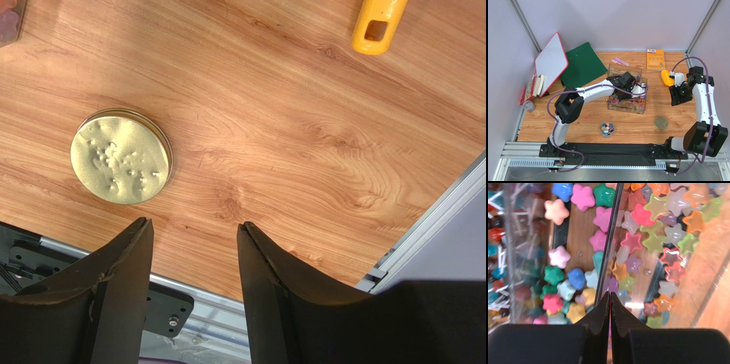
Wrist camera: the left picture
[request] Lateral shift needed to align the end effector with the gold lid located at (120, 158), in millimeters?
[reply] left by 62 mm
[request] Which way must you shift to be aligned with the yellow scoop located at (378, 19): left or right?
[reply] right
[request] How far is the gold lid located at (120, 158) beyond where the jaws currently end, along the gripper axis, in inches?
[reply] 4.5 in
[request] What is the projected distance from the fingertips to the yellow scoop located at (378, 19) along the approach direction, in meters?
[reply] 0.123 m
